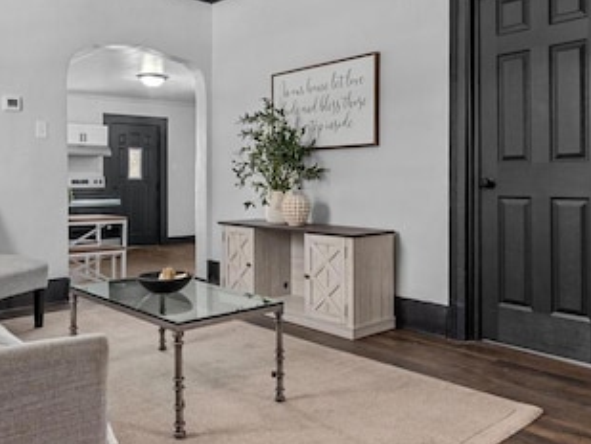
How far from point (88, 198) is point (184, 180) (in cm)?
155

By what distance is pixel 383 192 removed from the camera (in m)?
4.03

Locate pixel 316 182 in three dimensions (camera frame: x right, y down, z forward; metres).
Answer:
(0.15, -0.29, 4.48)

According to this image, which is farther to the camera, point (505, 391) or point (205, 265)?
point (205, 265)

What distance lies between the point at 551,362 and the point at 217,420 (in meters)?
1.78

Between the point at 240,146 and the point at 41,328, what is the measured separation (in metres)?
2.12

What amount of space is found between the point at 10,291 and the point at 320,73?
245 centimetres

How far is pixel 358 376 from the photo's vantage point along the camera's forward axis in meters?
2.99

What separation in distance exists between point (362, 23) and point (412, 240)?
150cm

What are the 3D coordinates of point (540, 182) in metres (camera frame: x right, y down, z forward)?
(1.30, -0.21, 3.24)

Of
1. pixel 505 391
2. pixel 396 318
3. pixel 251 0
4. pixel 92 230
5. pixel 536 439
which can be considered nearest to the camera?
pixel 536 439

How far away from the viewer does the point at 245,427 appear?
94.2 inches

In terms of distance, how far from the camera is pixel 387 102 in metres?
3.96

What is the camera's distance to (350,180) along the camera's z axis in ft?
13.9

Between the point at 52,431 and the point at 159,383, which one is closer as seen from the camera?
the point at 52,431

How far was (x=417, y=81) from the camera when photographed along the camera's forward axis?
3782 mm

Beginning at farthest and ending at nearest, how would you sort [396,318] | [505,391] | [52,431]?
[396,318] > [505,391] > [52,431]

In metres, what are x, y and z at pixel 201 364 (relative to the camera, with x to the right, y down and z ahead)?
(-0.47, 0.71, 3.16)

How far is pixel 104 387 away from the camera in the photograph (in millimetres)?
1430

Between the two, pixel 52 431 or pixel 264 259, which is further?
pixel 264 259

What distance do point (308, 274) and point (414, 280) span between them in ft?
2.17

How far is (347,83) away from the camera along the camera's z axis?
417 centimetres

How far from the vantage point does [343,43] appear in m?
4.23
